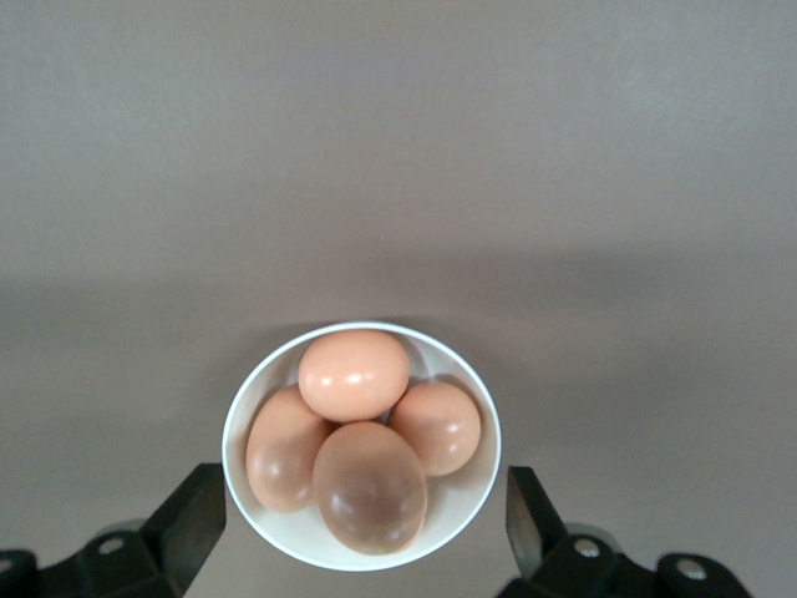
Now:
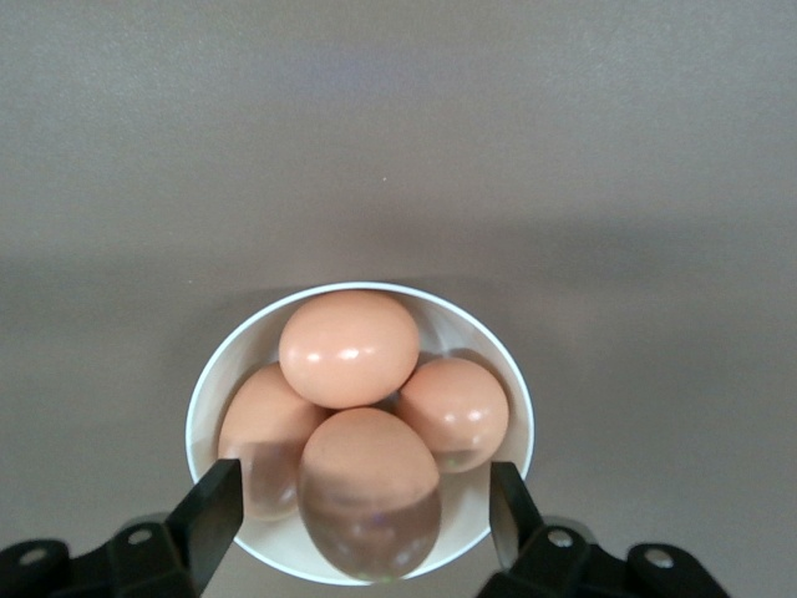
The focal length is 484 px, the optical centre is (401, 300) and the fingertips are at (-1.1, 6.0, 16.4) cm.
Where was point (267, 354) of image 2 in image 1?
[285, 378]
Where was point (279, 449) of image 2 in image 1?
[296, 455]
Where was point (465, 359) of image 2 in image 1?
[446, 383]
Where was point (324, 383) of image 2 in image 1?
[333, 402]
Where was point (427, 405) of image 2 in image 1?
[415, 420]
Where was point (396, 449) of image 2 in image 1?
[390, 454]
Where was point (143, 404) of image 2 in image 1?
[180, 420]
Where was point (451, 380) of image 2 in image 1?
[434, 401]
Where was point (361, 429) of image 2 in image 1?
[363, 438]
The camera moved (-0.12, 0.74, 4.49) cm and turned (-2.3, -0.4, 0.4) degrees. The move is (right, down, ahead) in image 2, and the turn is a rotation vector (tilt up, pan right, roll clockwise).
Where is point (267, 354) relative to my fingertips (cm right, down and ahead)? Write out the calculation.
In image 1: (285, 378)
Lens distortion: small
With the camera's turn undone = (285, 378) rotated by (2.3, 0.4, -0.4) degrees = (290, 359)
Shift in x = 290 - 267 = 23 px
Pixels from centre = 290 - 401 = -111 px
Depth = (focal length · move right - pixels from centre · move ahead) / shift = (484 · (-0.12) - (-111) · 4.49) / 23 = (-58.08 - (-498.39)) / 23 = 440.31 / 23 = 19.1 cm
Right of the camera = (x - centre x) · depth / focal length = (267 - 401) · 19.1 / 484 = -5.3 cm
Down from the camera = (y - centre y) · depth / focal length = (354 - 300) · 19.1 / 484 = 2.1 cm
From the fingertips = (right, down, depth) - fingertips = (-5.3, 2.1, 19.1) - (-1.1, 6.0, 16.4) = (-4.2, -3.9, 2.7) cm
Is that point where the fingertips would close? no
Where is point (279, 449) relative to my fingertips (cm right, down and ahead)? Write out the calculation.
In image 1: (296, 455)
Lens distortion: small
With the camera's turn undone = (296, 455) rotated by (2.3, 0.4, -0.4) degrees = (302, 434)
Shift in x = 302 - 279 = 23 px
Pixels from centre = 302 - 401 = -99 px
Depth = (focal length · move right - pixels from centre · move ahead) / shift = (484 · (-0.12) - (-99) · 4.49) / 23 = (-58.08 - (-444.51)) / 23 = 386.43 / 23 = 16.8 cm
Right of the camera = (x - centre x) · depth / focal length = (279 - 401) · 16.8 / 484 = -4.2 cm
Down from the camera = (y - centre y) · depth / focal length = (449 - 300) · 16.8 / 484 = 5.2 cm
From the fingertips = (right, down, depth) - fingertips = (-4.2, 5.2, 16.8) - (-1.1, 6.0, 16.4) = (-3.1, -0.8, 0.4) cm
Is that point where the fingertips would close? maybe
